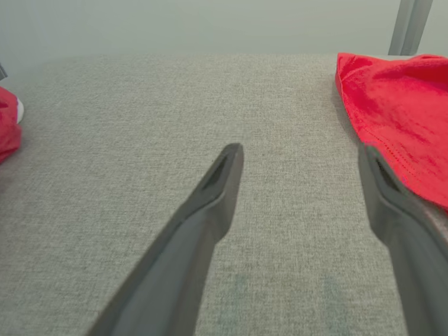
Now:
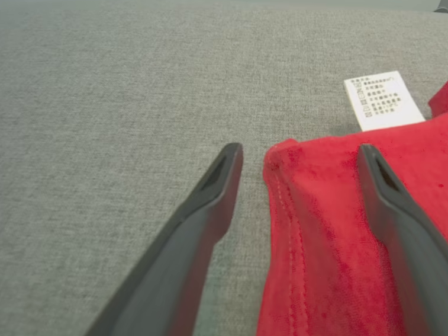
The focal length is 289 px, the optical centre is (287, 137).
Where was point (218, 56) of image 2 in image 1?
[216, 81]
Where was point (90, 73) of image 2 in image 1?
[132, 94]
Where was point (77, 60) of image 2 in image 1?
[122, 87]
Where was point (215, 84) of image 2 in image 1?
[215, 95]
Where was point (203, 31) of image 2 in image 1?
[206, 68]
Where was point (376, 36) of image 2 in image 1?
[322, 65]
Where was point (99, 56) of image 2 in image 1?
[136, 84]
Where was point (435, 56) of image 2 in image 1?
hidden
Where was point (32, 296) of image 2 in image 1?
[114, 197]
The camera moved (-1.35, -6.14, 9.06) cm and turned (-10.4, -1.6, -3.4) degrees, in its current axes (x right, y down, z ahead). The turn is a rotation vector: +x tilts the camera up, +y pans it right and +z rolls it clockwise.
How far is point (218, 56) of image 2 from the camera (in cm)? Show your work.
Same point in image 1: (216, 81)
Lens distortion: small
Without the rotation = (216, 81) rotated by (10.4, 1.6, 3.4) degrees = (226, 20)
Disparity in y = 20 - 56 = -36 px
Pixels from centre = 20 - 137 = -117 px
Depth = (focal length × move down - pixels from centre × move ahead) / disparity = (289 × (-6.14) - (-117) × 9.06) / (-36) = (-1774.46 - (-1060.02)) / (-36) = -714.44 / (-36) = 19.8 cm
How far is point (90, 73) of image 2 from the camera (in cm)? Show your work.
Same point in image 1: (132, 94)
Lens distortion: small
Without the rotation = (132, 94) rotated by (10.4, 1.6, 3.4) degrees = (140, 30)
Disparity in x = 140 - 90 = 50 px
Pixels from centre = 140 - 287 = -147 px
Depth = (focal length × move right - pixels from centre × move ahead) / disparity = (289 × (-1.35) - (-147) × 9.06) / 50 = (-390.15 - (-1331.82)) / 50 = 941.67 / 50 = 18.8 cm
